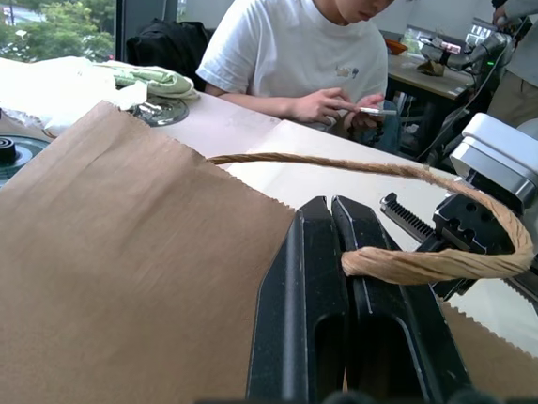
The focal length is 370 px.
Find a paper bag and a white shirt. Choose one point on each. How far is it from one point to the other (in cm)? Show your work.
Paper bag: at (138, 252), depth ≈ 10.3 cm
White shirt: at (274, 47), depth ≈ 85.4 cm
Offset in the image plane ≈ 35.4 cm
Depth offset = 85.4 - 10.3 = 75.1 cm
Distance = √(offset in the image plane² + depth offset²) = √(35.4² + 75.1²) = 83.0 cm
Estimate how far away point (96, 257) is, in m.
0.102
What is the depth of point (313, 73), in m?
0.895
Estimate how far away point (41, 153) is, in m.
0.129
